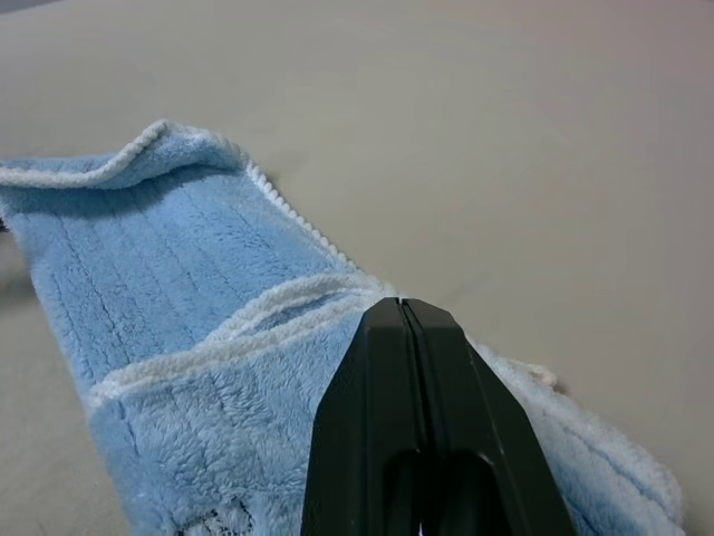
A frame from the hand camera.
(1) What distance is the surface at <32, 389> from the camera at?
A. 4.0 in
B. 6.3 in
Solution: B
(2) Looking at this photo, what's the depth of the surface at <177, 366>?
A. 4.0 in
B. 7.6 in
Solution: A
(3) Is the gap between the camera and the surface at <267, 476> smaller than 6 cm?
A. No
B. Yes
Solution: A
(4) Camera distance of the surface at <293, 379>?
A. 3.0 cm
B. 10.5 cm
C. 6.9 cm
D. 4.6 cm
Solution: B
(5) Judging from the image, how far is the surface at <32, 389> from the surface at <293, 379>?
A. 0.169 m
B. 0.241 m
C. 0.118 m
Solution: C
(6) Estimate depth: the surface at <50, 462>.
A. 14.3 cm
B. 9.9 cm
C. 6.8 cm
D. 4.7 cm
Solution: A
